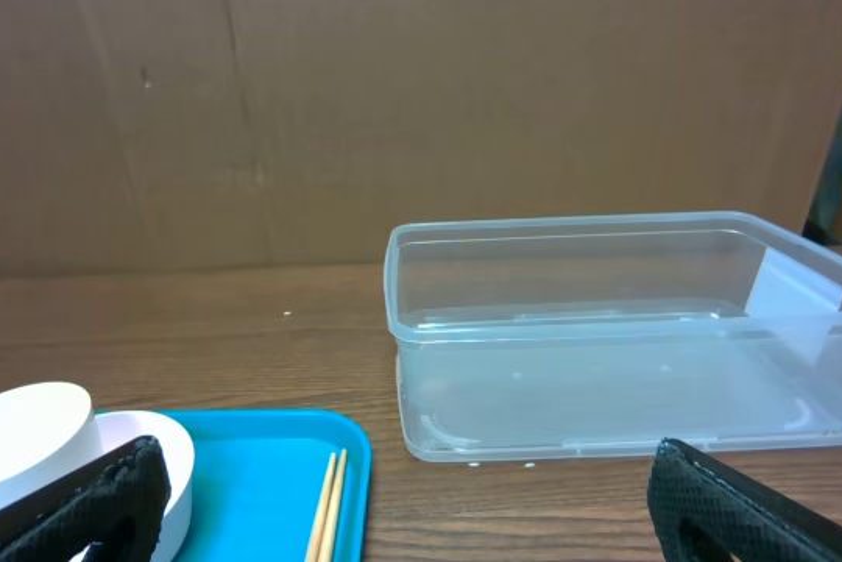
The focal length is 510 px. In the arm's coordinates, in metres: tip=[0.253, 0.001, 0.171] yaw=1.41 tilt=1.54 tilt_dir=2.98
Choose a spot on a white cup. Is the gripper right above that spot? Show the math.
White cup: pixel (13, 442)
Spot straight below the gripper: below the picture
Error right in the picture ≈ -0.194 m
Error up in the picture ≈ 0.110 m
Picture right, in the arm's axes = (cos(yaw), sin(yaw)) = (cos(1.41), sin(1.41)) = (0.160, 0.987)
Picture up, in the arm's axes = (-sin(yaw), cos(yaw)) = (-0.987, 0.160)
Move = error right × picture right + error up × picture up = -0.194 × (0.160, 0.987) + 0.110 × (-0.987, 0.160) = (-0.140, -0.174) m
Goal = tip + move = (0.253, 0.001) + (-0.140, -0.174) = (0.113, -0.173) m
Distance to move = √((-0.140)² + (-0.174)²) = 0.223 m
Lined up (within 0.02 m)? 0.223 ≥ 0.02, so no
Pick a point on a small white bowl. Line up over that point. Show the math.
Small white bowl: pixel (123, 426)
Spot straight below the gripper: below the picture
Error right in the picture ≈ -0.177 m
Error up in the picture ≈ 0.162 m
Picture right, in the arm's axes = (cos(yaw), sin(yaw)) = (cos(1.41), sin(1.41)) = (0.160, 0.987)
Picture up, in the arm's axes = (-sin(yaw), cos(yaw)) = (-0.987, 0.160)
Move = error right × picture right + error up × picture up = -0.177 × (0.160, 0.987) + 0.162 × (-0.987, 0.160) = (-0.188, -0.149) m
Goal = tip + move = (0.253, 0.001) + (-0.188, -0.149) = (0.065, -0.148) m
Distance to move = √((-0.188)² + (-0.149)²) = 0.240 m
Already lined up (within 0.02 m)? 0.240 ≥ 0.02, so no
